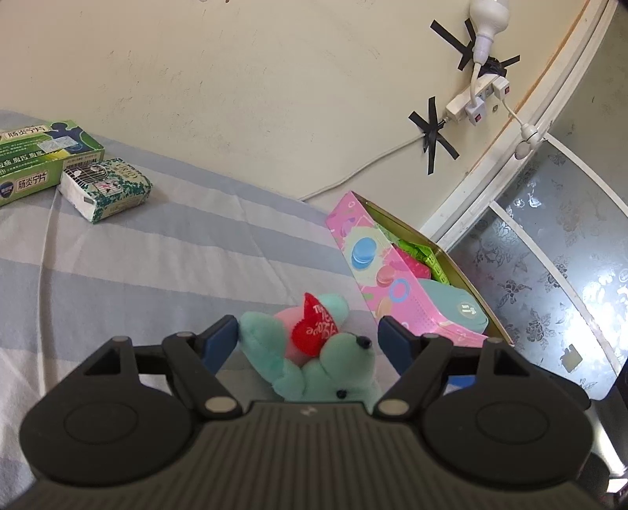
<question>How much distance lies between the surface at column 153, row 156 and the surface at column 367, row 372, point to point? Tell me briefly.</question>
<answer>It's about 0.339 m.</answer>
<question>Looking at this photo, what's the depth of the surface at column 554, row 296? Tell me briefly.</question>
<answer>I'd say 0.520 m.</answer>
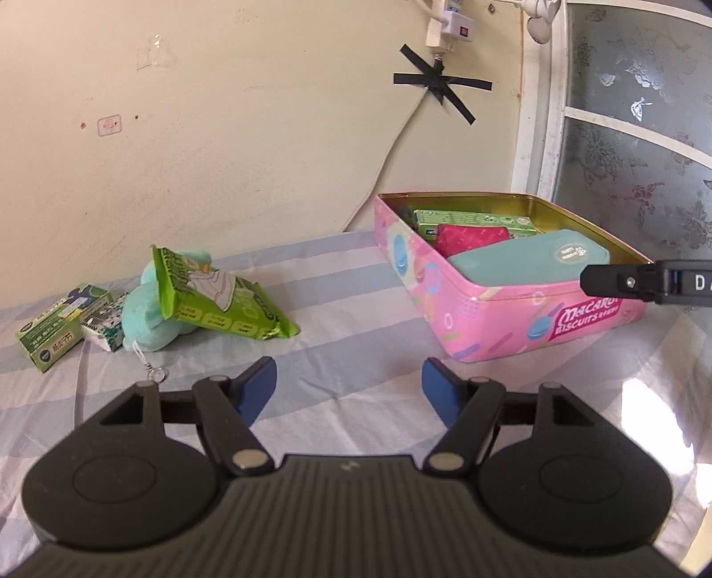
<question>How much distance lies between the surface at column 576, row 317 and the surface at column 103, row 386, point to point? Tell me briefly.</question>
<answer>It's about 0.425 m.</answer>
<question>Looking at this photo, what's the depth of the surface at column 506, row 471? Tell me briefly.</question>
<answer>I'd say 0.053 m.</answer>
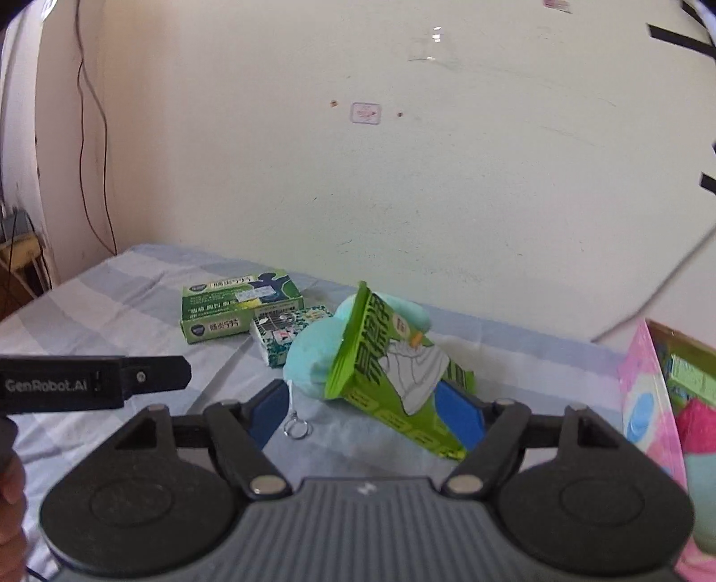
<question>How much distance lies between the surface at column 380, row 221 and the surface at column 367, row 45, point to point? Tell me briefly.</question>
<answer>It's about 0.207 m.</answer>
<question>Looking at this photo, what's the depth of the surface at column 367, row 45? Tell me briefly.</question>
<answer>I'd say 0.273 m.</answer>
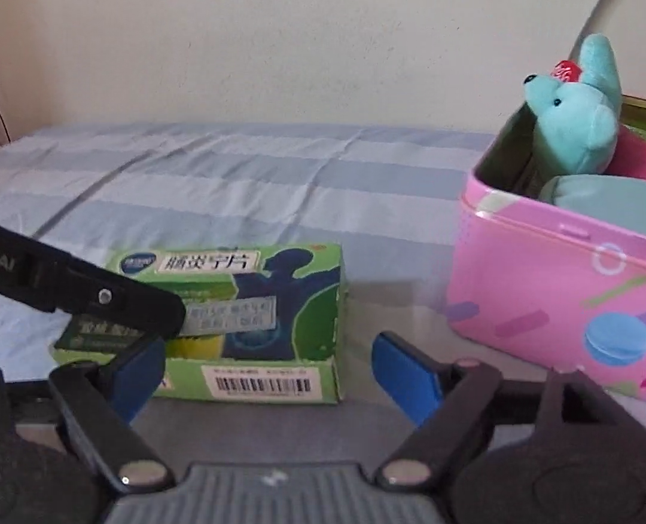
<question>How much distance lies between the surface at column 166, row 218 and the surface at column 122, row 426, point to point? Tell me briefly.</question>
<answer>It's about 0.257 m.</answer>
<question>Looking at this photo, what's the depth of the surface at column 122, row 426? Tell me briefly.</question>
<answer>I'd say 0.067 m.</answer>
